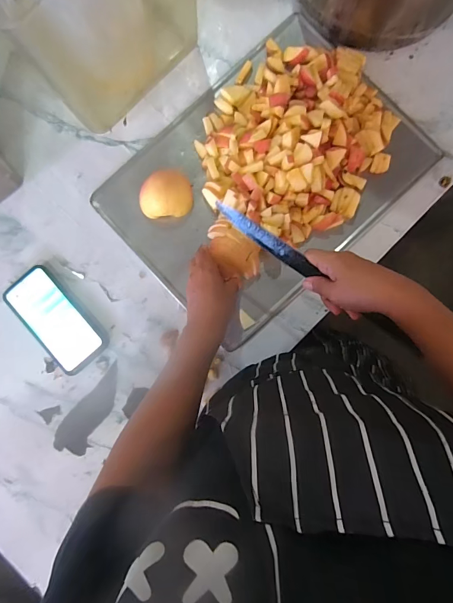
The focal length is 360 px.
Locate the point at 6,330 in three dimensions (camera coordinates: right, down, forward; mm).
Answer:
(-347, 45, 575)

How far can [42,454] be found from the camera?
1.799 feet

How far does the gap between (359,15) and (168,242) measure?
1.414 ft

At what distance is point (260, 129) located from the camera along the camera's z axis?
1.723 ft

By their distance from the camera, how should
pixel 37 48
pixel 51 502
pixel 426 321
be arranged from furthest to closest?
pixel 51 502 > pixel 37 48 > pixel 426 321

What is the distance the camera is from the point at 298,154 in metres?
0.509

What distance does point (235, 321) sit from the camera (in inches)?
22.14

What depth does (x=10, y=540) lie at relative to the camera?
1.758ft

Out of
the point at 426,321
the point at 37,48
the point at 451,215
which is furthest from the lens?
the point at 451,215

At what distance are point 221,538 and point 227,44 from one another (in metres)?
0.672

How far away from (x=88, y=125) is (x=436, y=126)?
552 millimetres

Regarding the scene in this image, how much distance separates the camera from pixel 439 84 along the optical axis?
57.5cm

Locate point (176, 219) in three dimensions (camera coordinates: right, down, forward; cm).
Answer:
(-7.8, -12.9, 57.2)

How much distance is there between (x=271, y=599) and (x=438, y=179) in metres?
0.595

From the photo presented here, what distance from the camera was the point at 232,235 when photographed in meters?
0.520

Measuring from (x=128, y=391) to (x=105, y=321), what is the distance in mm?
115

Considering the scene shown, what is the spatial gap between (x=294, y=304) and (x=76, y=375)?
35.5 centimetres

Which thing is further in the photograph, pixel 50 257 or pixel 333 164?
pixel 50 257

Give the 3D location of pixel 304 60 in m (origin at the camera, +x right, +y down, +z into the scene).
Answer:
(0.122, -0.379, 0.570)

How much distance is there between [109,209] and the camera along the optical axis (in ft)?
1.903

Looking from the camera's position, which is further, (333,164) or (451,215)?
(451,215)

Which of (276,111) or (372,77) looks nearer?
(276,111)

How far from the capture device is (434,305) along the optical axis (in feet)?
1.215
